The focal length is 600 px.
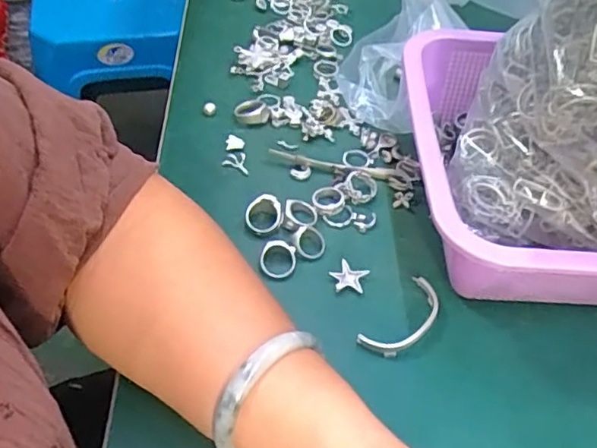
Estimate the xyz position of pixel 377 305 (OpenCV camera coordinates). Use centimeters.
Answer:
(5.0, 5.2, 37.7)

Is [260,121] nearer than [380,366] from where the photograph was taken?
No

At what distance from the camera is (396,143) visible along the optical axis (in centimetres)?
47.4

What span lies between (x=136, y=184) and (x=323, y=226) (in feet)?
0.466

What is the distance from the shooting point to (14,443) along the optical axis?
0.713ft

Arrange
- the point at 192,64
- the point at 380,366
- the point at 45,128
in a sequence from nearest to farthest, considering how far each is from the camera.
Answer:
1. the point at 45,128
2. the point at 380,366
3. the point at 192,64

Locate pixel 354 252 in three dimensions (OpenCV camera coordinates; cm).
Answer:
(3.8, 1.9, 40.3)

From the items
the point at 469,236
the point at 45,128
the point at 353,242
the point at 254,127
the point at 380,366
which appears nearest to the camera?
the point at 45,128

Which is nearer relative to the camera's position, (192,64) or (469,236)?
(469,236)

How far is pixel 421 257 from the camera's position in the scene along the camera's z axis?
0.406 meters

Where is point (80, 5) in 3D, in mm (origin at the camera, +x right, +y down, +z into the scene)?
(-388, -389, 1063)

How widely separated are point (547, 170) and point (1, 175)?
28.3 cm

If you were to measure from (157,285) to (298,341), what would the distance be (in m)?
0.072

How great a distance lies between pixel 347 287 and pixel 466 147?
0.376 feet

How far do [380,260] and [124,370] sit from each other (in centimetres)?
18.1

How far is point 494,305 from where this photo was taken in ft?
1.259

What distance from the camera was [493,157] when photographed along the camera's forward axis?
36.5cm

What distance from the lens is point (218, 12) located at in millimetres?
575

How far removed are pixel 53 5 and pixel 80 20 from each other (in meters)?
0.067

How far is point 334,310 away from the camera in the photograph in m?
0.372

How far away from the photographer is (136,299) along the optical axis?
11.31 inches

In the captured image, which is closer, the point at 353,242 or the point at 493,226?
the point at 493,226

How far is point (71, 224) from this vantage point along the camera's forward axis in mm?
269
